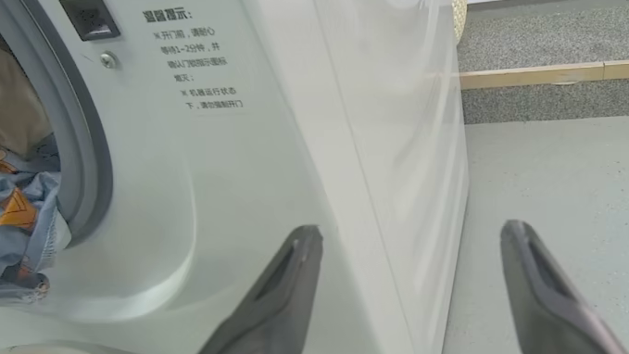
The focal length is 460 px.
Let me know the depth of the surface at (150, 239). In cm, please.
36.1 centimetres or so.

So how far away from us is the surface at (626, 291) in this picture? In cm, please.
Roughly 53.0 centimetres from the viewpoint.

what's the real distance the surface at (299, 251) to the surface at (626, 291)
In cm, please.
The distance is about 60.8 centimetres.

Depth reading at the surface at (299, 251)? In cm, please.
That's 9.8 centimetres.

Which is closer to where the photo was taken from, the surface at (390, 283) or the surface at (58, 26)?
The surface at (58, 26) is nearer the lens.

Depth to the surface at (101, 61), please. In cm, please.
Roughly 25.5 centimetres.

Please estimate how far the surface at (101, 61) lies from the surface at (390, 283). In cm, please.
About 23.3 centimetres, straight-line.

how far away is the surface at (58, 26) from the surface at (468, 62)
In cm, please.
They're about 78.0 centimetres apart.

